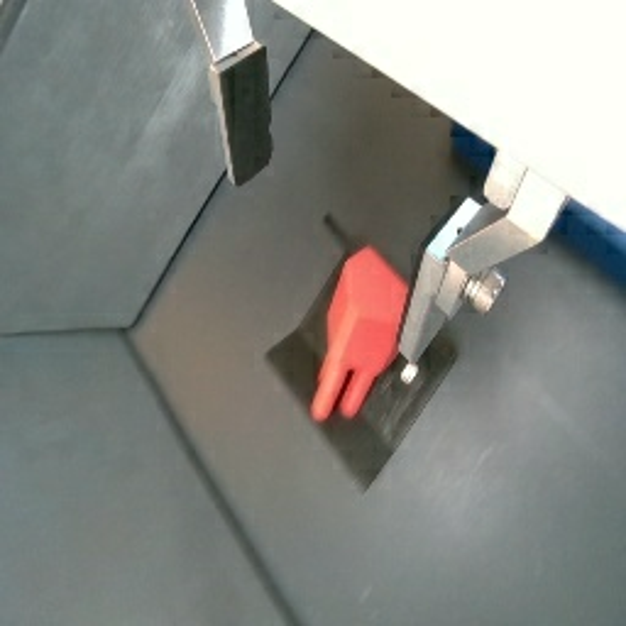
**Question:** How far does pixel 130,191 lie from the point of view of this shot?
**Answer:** 39.7 cm

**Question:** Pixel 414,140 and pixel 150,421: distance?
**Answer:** 33.6 cm

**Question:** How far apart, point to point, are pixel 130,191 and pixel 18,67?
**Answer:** 12.0 cm

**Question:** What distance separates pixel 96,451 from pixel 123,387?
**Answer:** 5.8 cm

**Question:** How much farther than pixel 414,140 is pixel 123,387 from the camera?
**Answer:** 6.5 cm

